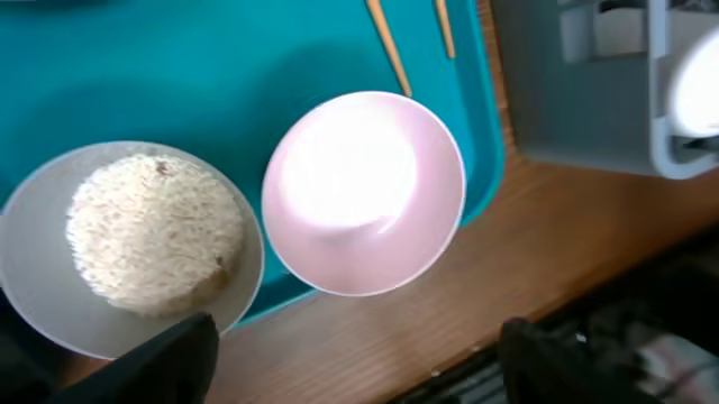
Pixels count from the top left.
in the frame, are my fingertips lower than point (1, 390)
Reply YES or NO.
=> NO.
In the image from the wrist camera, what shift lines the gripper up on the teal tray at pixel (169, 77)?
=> Translate 109 mm left and 46 mm up.
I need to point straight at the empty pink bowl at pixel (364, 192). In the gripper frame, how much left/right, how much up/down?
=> Move the gripper 3 mm right and 31 mm down.
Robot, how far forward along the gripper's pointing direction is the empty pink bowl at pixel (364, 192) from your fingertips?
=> 156 mm in the pointing direction.
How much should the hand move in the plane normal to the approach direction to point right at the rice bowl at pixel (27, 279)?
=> The alignment correction needed for the rice bowl at pixel (27, 279) in the tool frame is 164 mm left and 40 mm down.
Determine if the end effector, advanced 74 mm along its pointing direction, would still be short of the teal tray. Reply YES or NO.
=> YES
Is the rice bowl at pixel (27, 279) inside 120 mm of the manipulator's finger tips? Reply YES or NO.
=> NO
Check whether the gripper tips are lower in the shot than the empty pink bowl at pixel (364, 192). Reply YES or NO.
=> YES.
